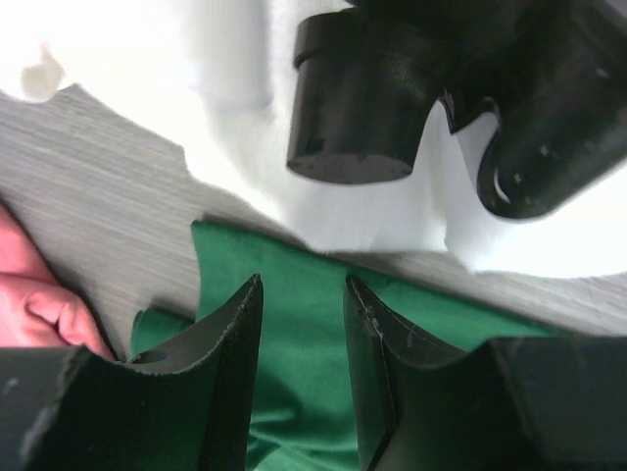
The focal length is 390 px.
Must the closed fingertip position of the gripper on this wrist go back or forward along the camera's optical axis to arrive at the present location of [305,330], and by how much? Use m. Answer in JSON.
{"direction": "forward", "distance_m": 0.022}

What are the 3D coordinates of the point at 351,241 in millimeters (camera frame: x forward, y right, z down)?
(112, 11, 1)

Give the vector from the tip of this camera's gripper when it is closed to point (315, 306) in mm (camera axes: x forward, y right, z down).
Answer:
(16, 4, 11)

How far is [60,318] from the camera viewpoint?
0.21 meters

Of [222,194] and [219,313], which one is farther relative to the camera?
[222,194]

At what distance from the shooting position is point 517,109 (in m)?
0.07

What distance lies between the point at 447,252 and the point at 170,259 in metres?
0.12

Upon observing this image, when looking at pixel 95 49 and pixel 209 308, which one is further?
pixel 209 308

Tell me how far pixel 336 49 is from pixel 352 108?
14 millimetres

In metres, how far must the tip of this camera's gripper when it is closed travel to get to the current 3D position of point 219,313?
0.05

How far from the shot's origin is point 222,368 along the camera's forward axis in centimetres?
7.9

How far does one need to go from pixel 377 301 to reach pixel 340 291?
0.137ft

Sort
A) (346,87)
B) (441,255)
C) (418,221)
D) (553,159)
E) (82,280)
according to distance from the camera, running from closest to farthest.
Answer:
(553,159)
(346,87)
(418,221)
(441,255)
(82,280)

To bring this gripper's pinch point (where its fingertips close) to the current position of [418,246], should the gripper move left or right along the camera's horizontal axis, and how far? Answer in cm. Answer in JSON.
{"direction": "right", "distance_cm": 3.5}

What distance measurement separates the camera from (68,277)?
0.22 metres

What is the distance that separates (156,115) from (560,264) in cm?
11.0

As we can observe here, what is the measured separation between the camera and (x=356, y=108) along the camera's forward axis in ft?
0.30

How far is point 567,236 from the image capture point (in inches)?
3.72

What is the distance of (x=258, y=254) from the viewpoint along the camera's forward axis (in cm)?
15.8

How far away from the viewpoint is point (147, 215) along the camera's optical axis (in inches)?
6.64

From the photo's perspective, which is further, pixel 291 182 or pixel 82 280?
pixel 82 280

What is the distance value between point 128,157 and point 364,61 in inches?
4.28

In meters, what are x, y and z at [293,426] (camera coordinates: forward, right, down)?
(0.187, -0.010, 0.092)

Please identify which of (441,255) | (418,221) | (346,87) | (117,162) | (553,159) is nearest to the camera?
(553,159)

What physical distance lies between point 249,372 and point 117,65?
0.283 ft

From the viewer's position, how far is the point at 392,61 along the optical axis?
0.09 m

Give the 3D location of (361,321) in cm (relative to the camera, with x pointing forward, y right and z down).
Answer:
(10.1, 1.2, 2.2)
